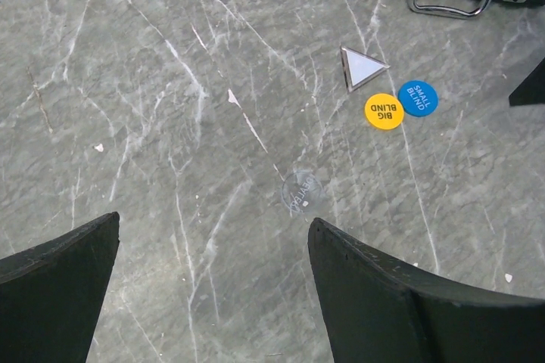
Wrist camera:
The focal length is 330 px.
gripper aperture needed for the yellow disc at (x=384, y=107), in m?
About 0.050 meters.

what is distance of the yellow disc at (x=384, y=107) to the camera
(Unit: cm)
About 41.6 centimeters.

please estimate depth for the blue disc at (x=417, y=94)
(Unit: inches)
About 16.5 inches.

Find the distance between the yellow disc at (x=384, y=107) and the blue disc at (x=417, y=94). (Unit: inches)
About 2.0 inches.

